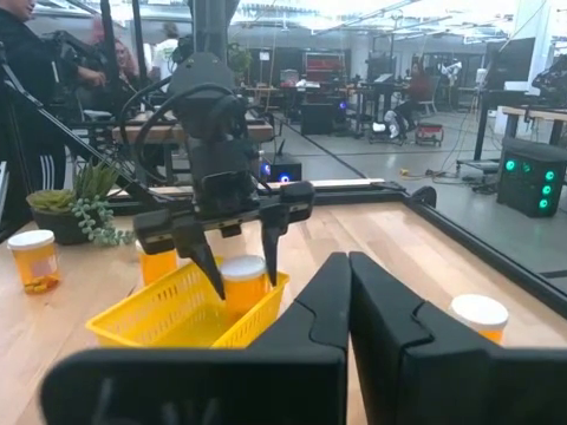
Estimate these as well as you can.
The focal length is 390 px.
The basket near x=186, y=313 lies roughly 32 cm from the fingertips.
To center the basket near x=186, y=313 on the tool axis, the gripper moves 14 cm to the left and 18 cm down.
